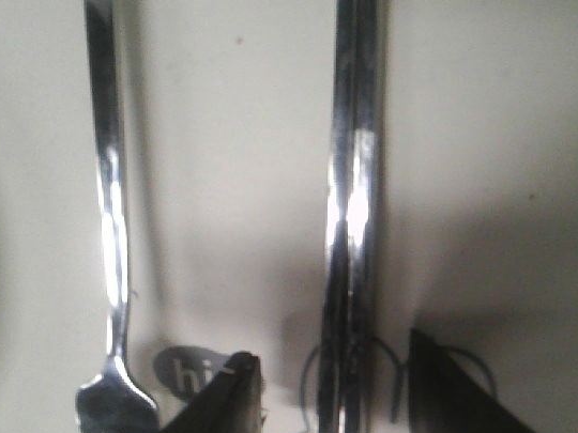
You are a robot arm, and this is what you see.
Seen from my wrist camera, is the fork at 118,419 above or below my line, and how far?
Answer:
I'd say 20 millimeters down.
Tell me if the fork at 118,419 is further right than the fingers. Return a boolean.
Answer:
false
How much reach is still needed along the approach axis to get level with the fork at 118,419?
Answer:
14 millimeters or so.
